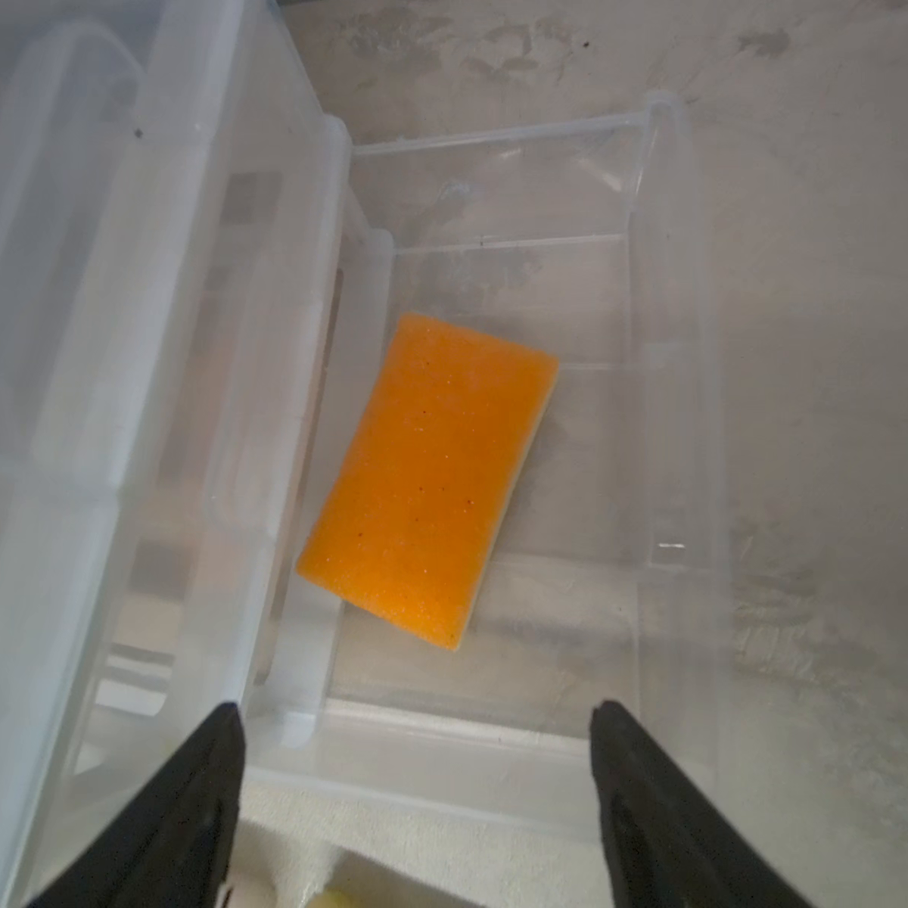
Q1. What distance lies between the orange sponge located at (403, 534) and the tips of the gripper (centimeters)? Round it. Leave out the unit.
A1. 11

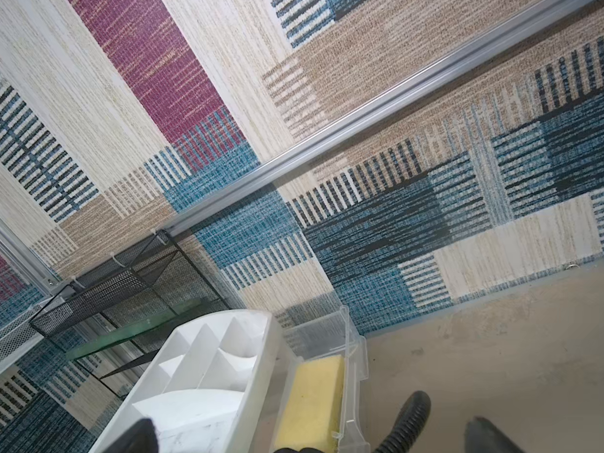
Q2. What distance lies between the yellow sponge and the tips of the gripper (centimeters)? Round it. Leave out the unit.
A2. 32

